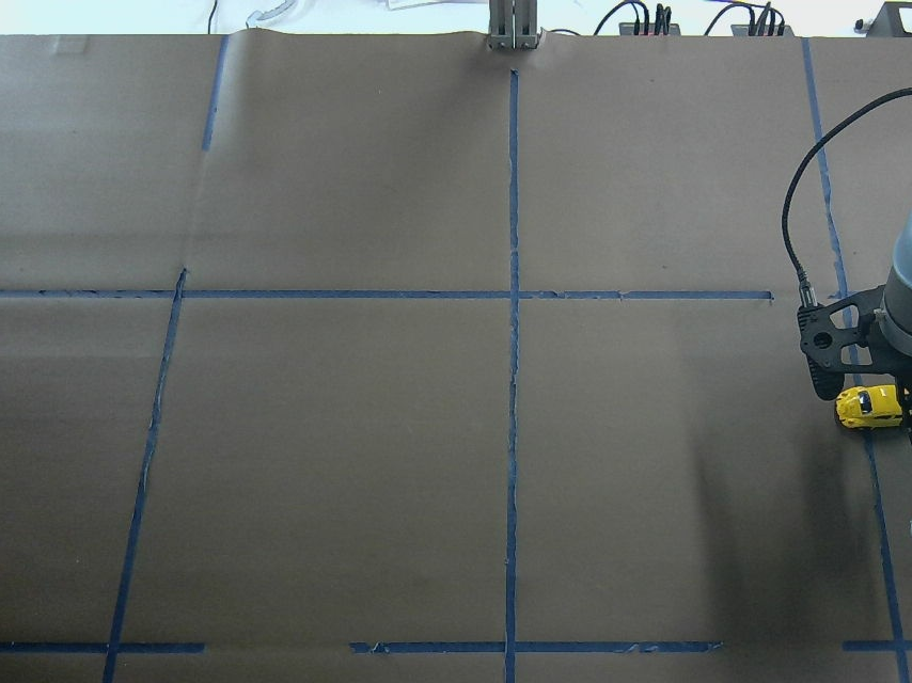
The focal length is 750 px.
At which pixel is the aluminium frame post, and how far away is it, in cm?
(512, 24), 99.3 cm
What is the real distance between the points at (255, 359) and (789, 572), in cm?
63.8
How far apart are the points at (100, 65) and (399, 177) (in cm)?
45.9
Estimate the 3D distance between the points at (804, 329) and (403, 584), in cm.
47.0
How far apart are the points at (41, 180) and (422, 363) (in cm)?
55.2
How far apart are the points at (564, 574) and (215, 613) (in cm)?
36.0
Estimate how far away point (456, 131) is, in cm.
98.4
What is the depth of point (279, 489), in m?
0.815
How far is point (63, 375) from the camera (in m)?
0.857
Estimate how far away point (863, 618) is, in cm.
76.7
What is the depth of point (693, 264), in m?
0.915
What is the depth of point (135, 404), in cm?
84.7
